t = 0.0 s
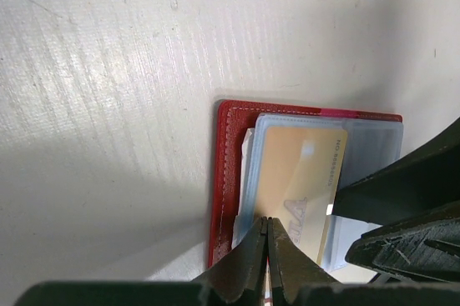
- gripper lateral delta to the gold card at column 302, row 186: Right 1.8 cm.
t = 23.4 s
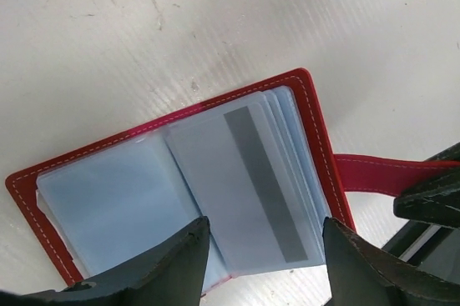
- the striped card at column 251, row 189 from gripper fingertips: 2.4 cm.
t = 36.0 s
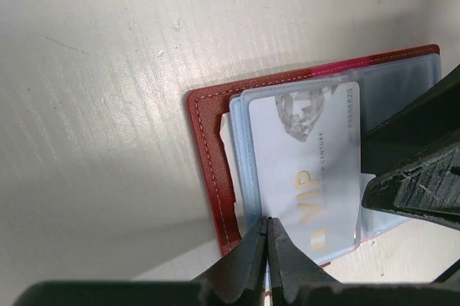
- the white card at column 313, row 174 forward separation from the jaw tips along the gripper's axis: 2.1 cm.
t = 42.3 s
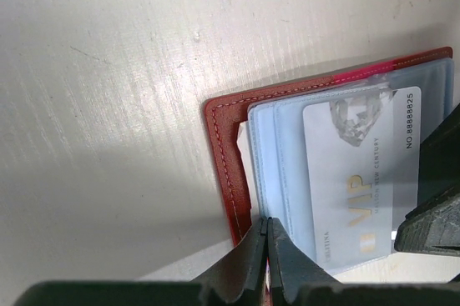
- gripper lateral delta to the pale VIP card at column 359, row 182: Right 4.6 cm.
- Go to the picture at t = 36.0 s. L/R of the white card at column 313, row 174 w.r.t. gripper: Right.
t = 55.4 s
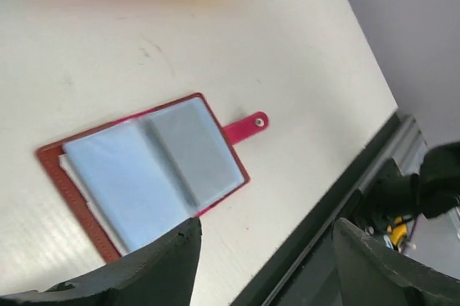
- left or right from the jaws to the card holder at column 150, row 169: Left.
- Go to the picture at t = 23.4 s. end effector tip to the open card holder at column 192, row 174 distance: 5.0 cm.
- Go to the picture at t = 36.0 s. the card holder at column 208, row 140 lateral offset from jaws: Left 2.3 cm.
